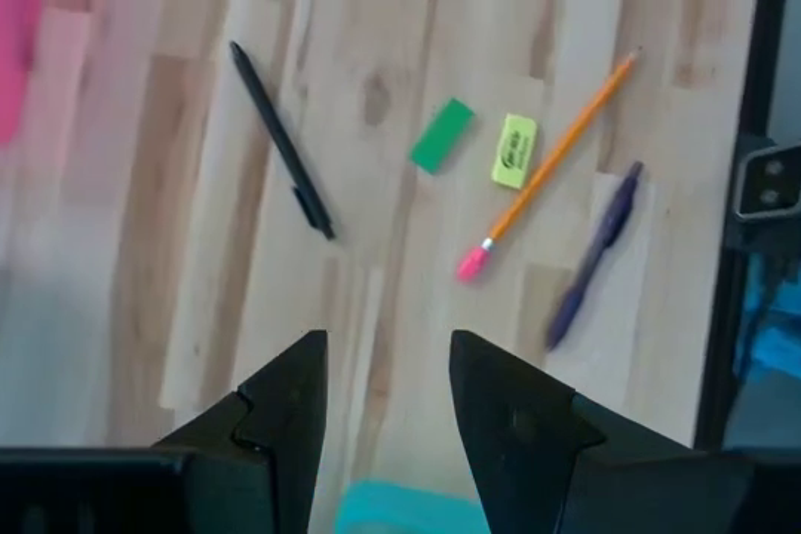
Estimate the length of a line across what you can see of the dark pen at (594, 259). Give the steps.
Real span ≈ 14.2 cm
Edges: (550, 349), (642, 165)
Apparent span = √((642 - 550)² + (349 - 165)²) = 206 px
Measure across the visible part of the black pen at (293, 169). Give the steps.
Real span ≈ 14.5 cm
Edges: (231, 44), (329, 239)
Apparent span = √((329 - 231)² + (239 - 44)²) = 218 px
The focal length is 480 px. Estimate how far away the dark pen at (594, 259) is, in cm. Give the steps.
Depth = focal length · real span / apparent span = 480 · 14.2 / 206 = 33.1 cm
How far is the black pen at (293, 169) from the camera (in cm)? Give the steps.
Depth = focal length · real span / apparent span = 480 · 14.5 / 218 = 31.9 cm
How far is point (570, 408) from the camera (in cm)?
6.9
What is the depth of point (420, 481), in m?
0.321
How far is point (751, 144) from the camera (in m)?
0.328
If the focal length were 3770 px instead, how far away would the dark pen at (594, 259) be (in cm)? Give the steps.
Depth = focal length · real span / apparent span = 3770 · 14.2 / 206 = 259.9 cm
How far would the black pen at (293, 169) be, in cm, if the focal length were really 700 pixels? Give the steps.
Depth = focal length · real span / apparent span = 700 · 14.5 / 218 = 46.6 cm
